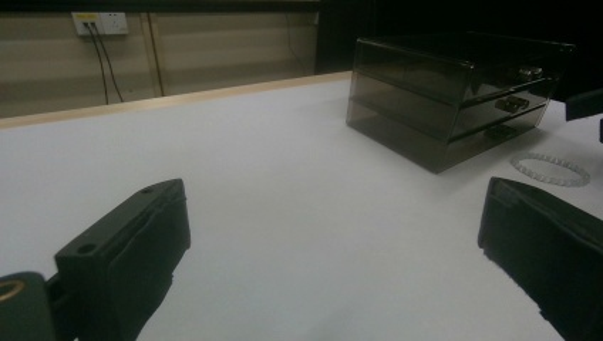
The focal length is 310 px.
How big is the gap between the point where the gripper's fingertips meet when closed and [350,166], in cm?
19.4

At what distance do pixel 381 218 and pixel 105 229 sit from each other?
207 millimetres

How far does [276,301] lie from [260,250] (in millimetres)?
39

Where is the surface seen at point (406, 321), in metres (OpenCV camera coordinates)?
(0.057, 0.083, 0.169)

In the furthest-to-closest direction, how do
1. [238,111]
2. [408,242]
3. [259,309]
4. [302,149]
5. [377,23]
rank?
[377,23] → [238,111] → [302,149] → [408,242] → [259,309]

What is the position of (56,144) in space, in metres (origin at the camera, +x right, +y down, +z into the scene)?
(-0.242, -0.026, 0.301)

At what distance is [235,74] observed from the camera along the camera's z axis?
1.621 meters

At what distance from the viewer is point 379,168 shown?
0.996ft

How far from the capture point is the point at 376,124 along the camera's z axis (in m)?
0.347

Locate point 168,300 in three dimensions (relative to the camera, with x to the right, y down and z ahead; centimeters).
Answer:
(-7.4, 7.2, 17.0)

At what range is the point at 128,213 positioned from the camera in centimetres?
6.8

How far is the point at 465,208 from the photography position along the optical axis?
26.0 cm

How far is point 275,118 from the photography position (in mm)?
386

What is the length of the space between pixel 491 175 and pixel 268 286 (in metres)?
0.252

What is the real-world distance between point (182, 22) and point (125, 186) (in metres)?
1.364

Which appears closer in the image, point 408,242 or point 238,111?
point 408,242

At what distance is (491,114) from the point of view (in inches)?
12.49

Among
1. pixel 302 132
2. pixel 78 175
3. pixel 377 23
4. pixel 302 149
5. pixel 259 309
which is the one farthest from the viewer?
pixel 377 23

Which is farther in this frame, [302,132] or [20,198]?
[302,132]

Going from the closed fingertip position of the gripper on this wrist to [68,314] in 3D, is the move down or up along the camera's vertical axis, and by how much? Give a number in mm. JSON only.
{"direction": "down", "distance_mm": 19}

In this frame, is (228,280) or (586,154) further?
(586,154)

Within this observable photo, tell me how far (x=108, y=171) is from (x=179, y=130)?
0.094 meters

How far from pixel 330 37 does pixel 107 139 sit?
1.346m

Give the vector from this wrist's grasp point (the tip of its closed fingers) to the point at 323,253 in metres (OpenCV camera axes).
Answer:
(0.005, 0.048, 0.094)

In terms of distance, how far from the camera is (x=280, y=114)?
0.399 metres

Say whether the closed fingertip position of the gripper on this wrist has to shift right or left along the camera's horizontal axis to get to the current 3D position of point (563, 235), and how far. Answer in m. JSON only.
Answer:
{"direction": "right", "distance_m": 0.046}

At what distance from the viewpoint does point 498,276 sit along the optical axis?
199mm
